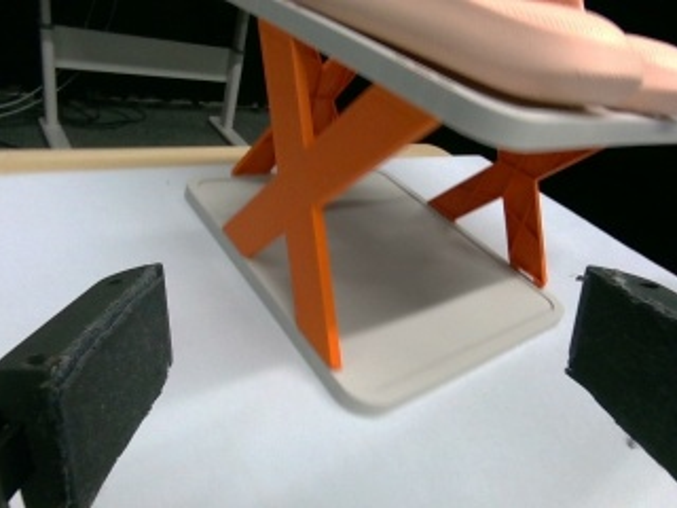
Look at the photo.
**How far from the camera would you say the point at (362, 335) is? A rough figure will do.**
30 cm

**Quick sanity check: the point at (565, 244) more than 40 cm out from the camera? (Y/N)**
Y

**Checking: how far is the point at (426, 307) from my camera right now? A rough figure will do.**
34 cm

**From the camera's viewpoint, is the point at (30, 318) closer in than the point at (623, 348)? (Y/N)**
N

